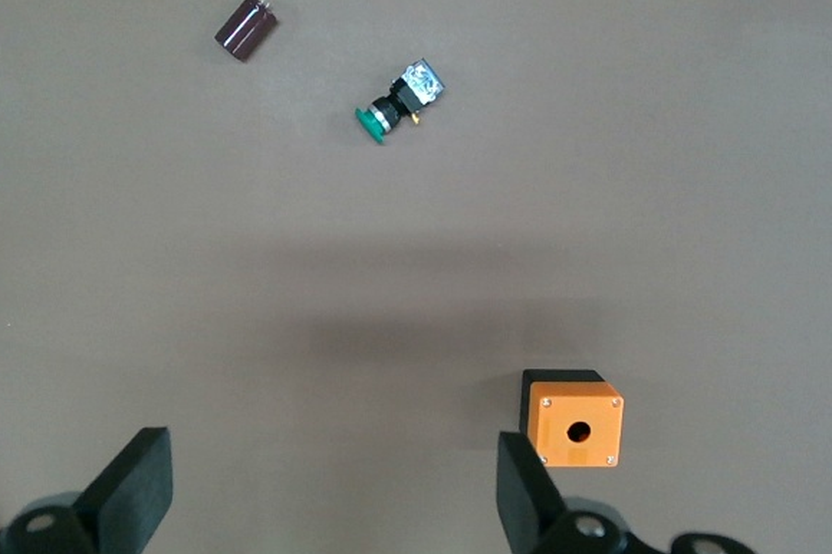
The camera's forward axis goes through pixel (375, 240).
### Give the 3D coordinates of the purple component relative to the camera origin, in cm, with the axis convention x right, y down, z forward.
-10.8, -19.4, 48.5

